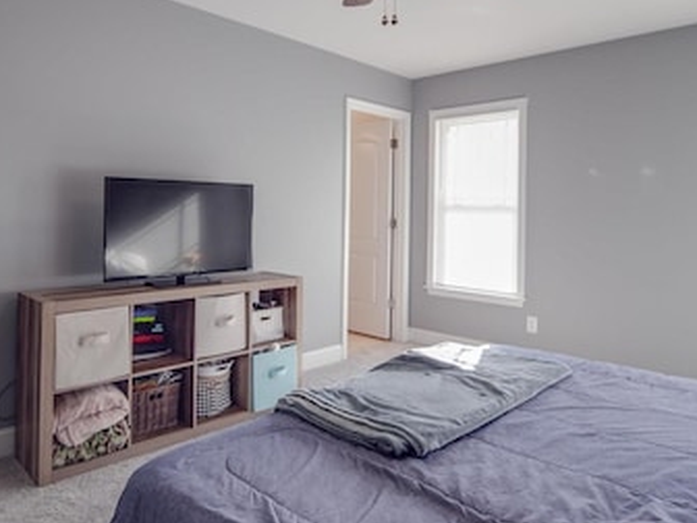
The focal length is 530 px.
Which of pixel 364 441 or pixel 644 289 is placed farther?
pixel 644 289

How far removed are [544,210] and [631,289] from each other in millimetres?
831

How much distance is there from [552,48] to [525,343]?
232 centimetres

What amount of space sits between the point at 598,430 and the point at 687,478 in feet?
0.95

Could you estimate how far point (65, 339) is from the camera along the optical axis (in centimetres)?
243

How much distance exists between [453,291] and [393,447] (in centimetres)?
350

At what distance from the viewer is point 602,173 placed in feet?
12.9

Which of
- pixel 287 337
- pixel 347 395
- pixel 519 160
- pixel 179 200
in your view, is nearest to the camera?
pixel 347 395

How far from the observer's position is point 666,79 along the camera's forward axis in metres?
3.58

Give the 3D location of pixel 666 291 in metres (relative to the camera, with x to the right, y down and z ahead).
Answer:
(2.14, 0.17, 3.73)

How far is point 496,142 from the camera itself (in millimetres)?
4519

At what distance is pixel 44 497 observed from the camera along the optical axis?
92.6 inches

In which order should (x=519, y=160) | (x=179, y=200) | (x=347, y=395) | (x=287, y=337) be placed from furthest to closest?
(x=519, y=160)
(x=287, y=337)
(x=179, y=200)
(x=347, y=395)

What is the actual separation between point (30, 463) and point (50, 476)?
0.14 m

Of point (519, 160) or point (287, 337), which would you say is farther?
point (519, 160)

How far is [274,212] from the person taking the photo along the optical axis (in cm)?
383

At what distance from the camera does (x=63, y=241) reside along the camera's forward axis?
2.76m

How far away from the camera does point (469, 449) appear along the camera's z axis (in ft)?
4.93

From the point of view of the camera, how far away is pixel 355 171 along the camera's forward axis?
5284 mm

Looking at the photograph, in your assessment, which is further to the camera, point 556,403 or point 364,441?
point 556,403

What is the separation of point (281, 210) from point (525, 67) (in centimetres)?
230

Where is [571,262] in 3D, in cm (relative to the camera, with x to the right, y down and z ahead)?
(168, -2, 414)

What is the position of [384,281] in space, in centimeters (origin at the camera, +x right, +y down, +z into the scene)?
(33, 15, 516)
